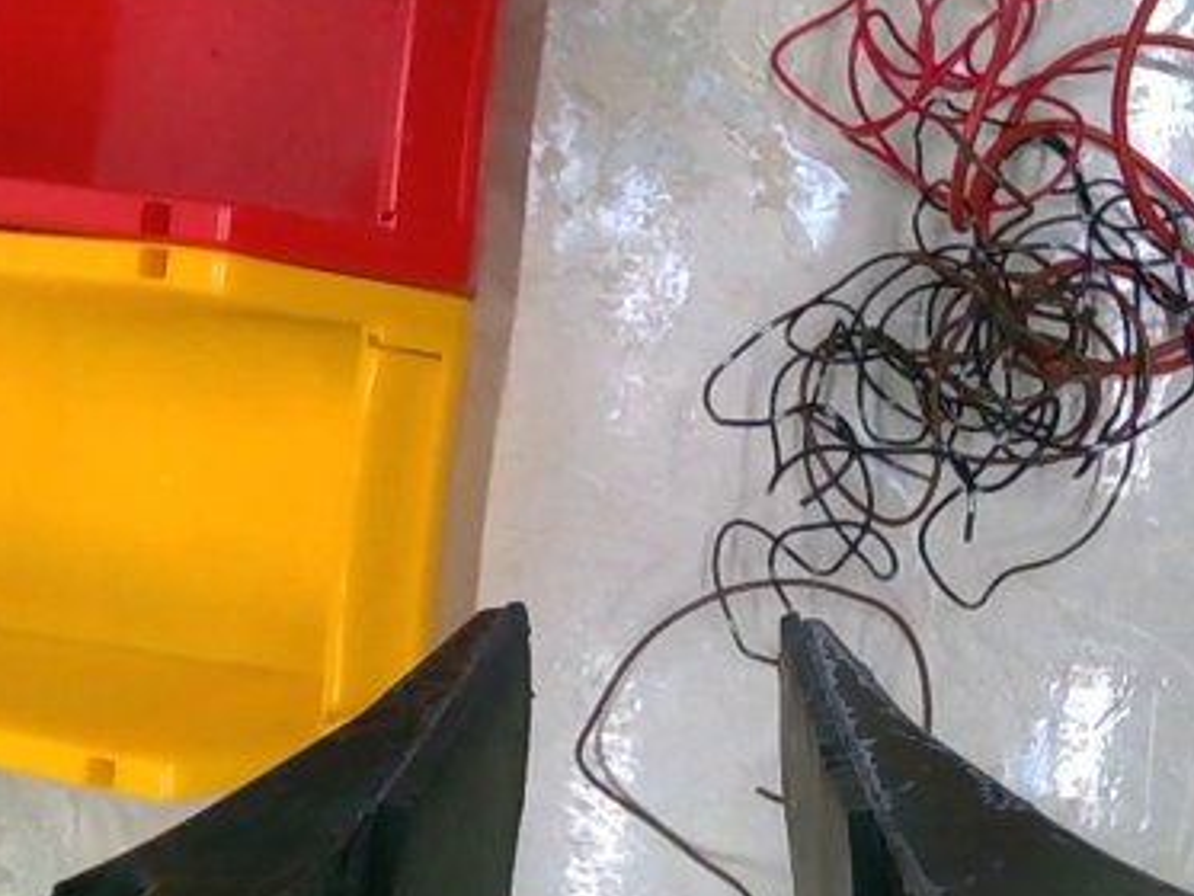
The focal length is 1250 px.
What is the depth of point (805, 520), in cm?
33.5
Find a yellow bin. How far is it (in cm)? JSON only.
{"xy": [46, 507], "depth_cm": 35.4}
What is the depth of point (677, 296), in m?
0.34
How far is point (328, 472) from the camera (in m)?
0.34
